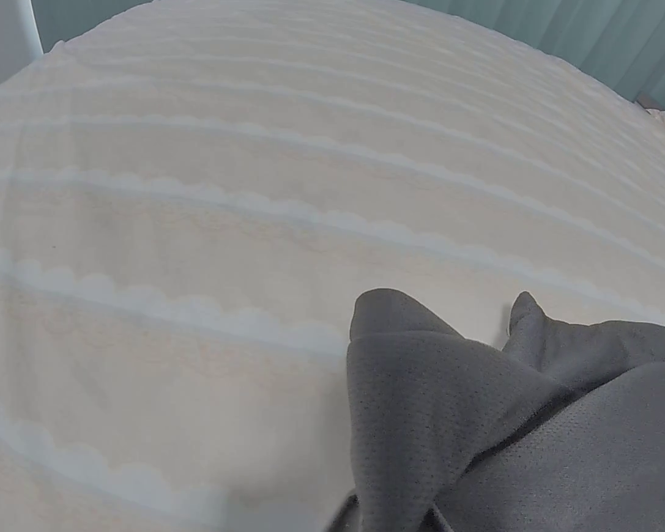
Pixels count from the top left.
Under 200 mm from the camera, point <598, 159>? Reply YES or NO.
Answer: NO
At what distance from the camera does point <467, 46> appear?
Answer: 542 mm
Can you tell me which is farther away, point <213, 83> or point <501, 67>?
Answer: Point <501, 67>
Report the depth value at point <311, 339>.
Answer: 140 mm
